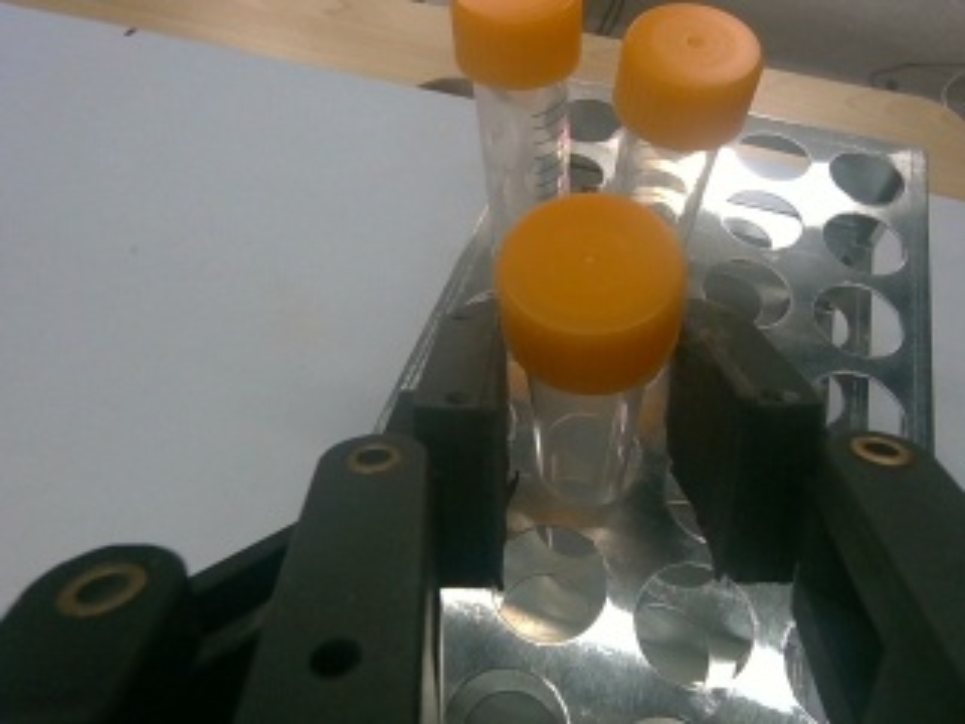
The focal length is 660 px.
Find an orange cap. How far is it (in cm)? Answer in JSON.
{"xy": [589, 276], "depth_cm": 6.1}
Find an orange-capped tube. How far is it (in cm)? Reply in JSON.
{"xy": [517, 37], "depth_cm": 9.9}
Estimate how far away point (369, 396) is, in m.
0.207
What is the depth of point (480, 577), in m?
0.077
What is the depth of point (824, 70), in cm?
151.0
